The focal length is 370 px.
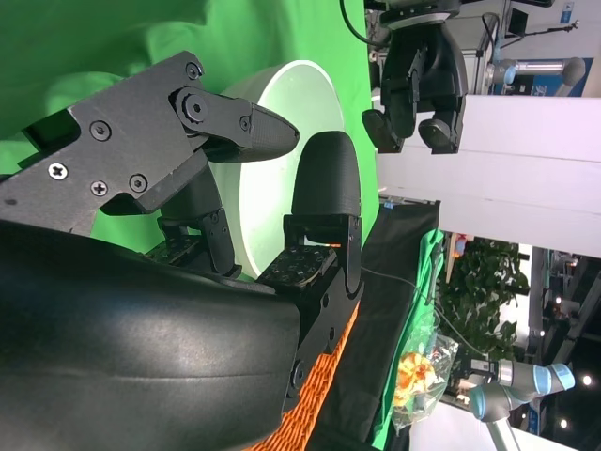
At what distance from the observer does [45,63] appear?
21.2 centimetres

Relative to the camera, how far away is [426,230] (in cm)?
119.6

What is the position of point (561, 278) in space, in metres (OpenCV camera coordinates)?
(3.410, 0.725, 4.802)

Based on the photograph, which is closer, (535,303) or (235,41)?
(235,41)

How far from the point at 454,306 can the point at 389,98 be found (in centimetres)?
448.3

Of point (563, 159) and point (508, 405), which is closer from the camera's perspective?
point (508, 405)

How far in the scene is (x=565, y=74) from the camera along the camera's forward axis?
239.9cm

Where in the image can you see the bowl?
[281, 178]

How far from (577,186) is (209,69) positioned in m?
2.490

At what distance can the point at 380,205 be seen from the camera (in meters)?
1.289

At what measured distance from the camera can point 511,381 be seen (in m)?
1.105

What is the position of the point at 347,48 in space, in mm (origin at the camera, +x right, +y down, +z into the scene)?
(70, -283, 586)

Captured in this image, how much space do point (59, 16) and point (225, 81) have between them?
152 millimetres

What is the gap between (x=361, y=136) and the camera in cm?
68.8

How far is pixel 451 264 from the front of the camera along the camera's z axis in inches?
135.38

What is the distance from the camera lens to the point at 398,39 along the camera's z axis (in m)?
0.391

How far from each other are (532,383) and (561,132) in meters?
1.538

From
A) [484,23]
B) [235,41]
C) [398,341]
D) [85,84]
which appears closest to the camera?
[85,84]
